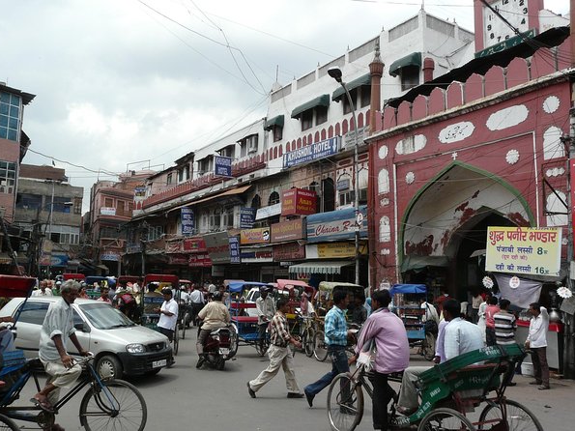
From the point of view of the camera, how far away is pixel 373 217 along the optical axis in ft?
59.0

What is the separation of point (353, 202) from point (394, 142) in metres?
4.16

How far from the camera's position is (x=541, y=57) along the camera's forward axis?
12.8 m

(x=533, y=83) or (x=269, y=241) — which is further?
(x=269, y=241)

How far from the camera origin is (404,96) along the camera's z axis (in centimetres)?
1754

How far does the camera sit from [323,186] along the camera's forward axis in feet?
75.1

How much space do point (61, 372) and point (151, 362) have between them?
3601mm

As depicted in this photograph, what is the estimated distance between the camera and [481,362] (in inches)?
183

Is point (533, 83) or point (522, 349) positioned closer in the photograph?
point (522, 349)

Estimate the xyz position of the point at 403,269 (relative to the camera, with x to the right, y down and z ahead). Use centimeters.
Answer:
(380, 176, 1640)

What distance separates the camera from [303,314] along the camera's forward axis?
14214 millimetres

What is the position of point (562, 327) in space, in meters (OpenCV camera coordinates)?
(5.83, 2.36, 10.61)

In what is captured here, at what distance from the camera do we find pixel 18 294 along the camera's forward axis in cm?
579

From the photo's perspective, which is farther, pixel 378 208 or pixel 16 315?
pixel 378 208

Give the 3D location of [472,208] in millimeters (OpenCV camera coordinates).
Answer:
(5771, -227, 15667)

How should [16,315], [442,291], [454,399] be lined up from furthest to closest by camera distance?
1. [442,291]
2. [16,315]
3. [454,399]

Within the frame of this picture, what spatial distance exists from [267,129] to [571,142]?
711 inches

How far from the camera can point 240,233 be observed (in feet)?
91.4

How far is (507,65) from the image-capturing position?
564 inches

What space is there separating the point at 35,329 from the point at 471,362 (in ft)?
26.1

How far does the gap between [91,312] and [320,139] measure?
1607 centimetres

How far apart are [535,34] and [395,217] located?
23.4 ft

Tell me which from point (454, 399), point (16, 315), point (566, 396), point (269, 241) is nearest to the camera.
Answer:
point (454, 399)
